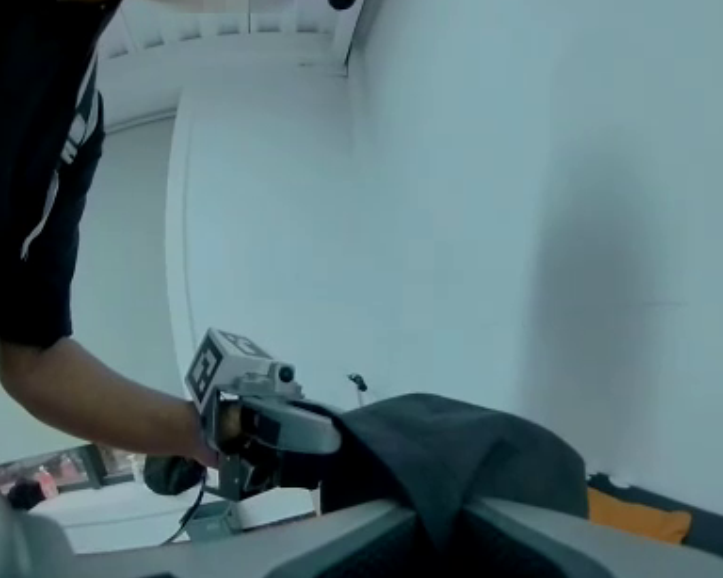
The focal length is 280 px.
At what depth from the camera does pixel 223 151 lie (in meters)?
1.512

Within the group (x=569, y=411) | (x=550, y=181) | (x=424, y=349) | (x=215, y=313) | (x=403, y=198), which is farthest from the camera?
(x=215, y=313)

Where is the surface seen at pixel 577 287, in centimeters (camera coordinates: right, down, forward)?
(35.0, -2.0, 39.0)

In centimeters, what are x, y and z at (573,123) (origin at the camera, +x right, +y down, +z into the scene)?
(33.5, -31.1, 39.2)

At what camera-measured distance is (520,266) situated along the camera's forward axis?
1.720 feet

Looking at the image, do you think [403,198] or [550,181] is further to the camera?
[403,198]

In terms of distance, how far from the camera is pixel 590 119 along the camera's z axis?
0.359m

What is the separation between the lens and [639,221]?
0.284 meters

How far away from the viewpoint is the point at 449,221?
78.3cm

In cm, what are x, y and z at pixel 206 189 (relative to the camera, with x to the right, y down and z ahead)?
(-79.1, -51.8, 146.2)

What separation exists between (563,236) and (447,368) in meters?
0.518

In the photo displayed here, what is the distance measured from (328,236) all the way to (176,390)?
115.9cm

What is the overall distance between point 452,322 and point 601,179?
522mm

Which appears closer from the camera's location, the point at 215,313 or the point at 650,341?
the point at 650,341

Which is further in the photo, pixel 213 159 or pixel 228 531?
pixel 213 159

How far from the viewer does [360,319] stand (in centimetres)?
143.7

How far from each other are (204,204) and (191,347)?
68.9 centimetres

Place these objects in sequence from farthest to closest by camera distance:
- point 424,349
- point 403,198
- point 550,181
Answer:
point 403,198, point 424,349, point 550,181

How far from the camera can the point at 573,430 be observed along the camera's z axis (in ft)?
1.217

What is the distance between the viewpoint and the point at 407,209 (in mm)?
1041

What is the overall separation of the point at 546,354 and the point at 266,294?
124.6cm

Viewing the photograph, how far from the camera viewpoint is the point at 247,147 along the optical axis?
1.533 meters

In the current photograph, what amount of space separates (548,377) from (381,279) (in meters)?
0.905
